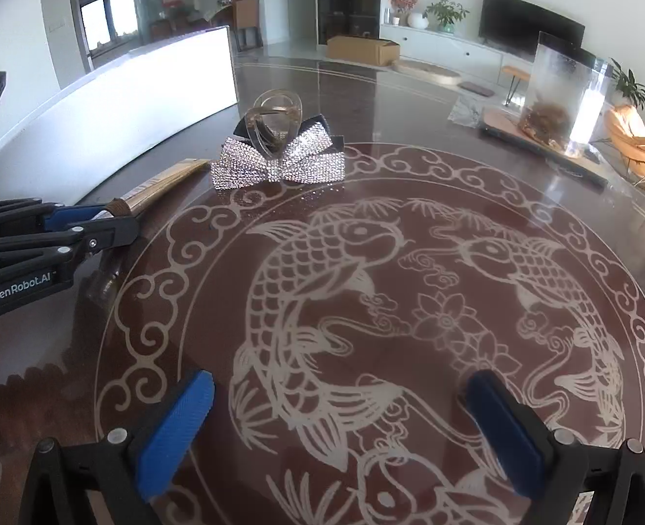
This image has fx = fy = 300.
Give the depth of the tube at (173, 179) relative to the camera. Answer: 20.4 cm
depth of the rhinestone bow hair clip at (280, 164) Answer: 19.0 cm
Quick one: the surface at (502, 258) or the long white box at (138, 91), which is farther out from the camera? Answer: The long white box at (138, 91)
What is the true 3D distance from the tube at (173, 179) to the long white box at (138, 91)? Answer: 12.4 cm
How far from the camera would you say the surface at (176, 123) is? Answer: 27.4 cm
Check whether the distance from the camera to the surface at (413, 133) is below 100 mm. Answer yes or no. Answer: No
